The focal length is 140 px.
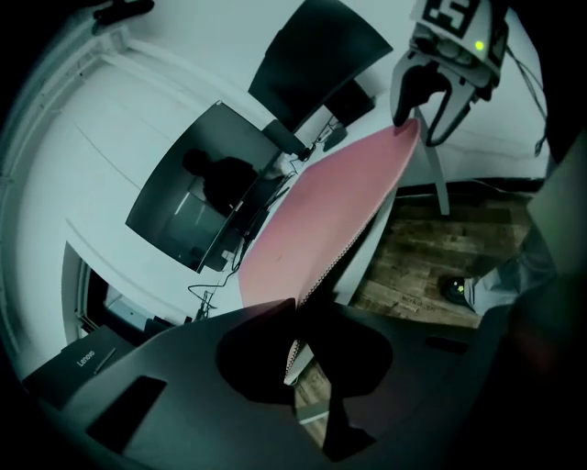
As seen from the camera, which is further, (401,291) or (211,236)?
(401,291)

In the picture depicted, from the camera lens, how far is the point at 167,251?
40.4 centimetres

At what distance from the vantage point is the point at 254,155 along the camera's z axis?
50.2 cm

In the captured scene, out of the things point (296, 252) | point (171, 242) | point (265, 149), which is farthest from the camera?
point (265, 149)

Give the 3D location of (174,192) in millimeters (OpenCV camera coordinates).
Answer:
(-435, -148, 394)

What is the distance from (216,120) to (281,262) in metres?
0.597

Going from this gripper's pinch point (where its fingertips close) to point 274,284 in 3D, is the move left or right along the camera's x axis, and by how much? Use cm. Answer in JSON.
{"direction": "left", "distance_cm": 4.1}

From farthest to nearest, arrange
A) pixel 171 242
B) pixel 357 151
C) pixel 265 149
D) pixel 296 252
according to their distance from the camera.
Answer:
pixel 265 149 > pixel 171 242 > pixel 357 151 > pixel 296 252

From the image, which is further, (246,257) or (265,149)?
(265,149)

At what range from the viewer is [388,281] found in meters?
0.686

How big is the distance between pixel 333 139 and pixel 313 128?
44.0 cm

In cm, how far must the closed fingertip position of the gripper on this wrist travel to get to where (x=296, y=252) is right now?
10.6

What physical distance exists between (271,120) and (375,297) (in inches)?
45.51

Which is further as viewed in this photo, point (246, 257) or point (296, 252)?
point (246, 257)

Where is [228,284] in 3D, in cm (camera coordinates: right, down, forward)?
(-23.6, 17.8, 44.4)

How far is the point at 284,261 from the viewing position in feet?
0.743

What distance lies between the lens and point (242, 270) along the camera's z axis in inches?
15.30

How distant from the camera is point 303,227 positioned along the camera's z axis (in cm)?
24.7

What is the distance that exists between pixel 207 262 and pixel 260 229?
1.027 feet

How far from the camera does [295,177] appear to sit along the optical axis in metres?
0.532

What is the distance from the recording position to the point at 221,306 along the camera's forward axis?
385mm

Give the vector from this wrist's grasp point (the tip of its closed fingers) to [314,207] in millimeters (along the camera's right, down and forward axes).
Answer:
(26, -104, 150)

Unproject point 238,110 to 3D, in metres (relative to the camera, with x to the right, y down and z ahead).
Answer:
(-0.330, -0.708, 0.611)

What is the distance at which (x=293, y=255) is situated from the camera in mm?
214

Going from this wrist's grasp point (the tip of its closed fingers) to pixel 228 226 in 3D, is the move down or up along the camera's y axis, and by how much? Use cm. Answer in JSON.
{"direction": "up", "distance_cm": 8.2}

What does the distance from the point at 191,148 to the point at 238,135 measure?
0.190 metres

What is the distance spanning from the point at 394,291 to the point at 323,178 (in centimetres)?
71.6
